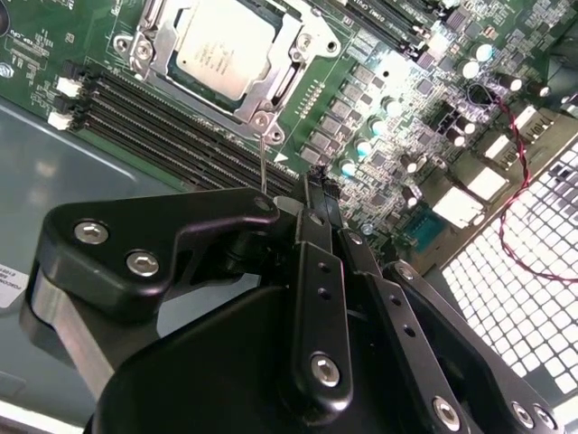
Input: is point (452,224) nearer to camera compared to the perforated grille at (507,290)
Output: No.
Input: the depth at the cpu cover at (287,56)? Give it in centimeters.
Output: The camera is 18.0 centimeters from the cpu cover at (287,56).
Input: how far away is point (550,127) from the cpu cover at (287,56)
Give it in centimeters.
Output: About 13.9 centimeters apart.
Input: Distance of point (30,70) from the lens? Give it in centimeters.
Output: That's 19.5 centimeters.
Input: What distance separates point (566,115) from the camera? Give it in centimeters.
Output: Its depth is about 17.5 centimeters.
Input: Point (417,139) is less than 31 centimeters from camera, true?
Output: Yes.
